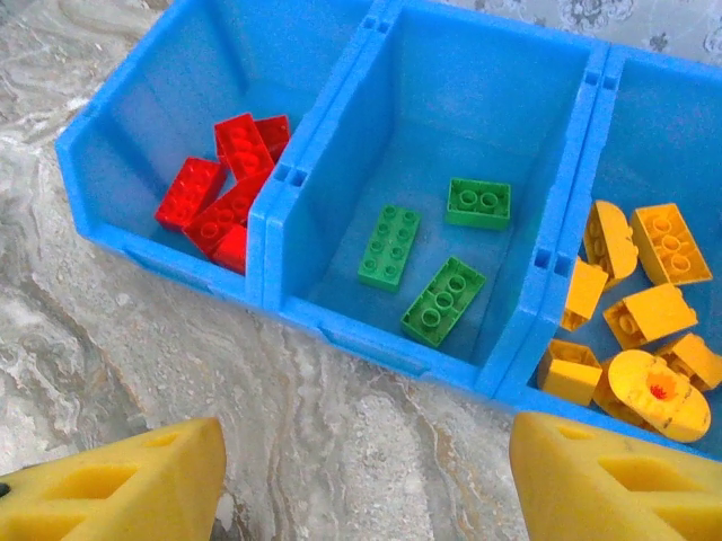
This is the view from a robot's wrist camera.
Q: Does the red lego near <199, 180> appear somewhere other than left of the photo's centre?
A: no
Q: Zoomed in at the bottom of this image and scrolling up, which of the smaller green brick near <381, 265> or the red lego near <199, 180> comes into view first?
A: the smaller green brick
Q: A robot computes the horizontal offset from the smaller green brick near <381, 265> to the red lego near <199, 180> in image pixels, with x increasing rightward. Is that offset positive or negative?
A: negative
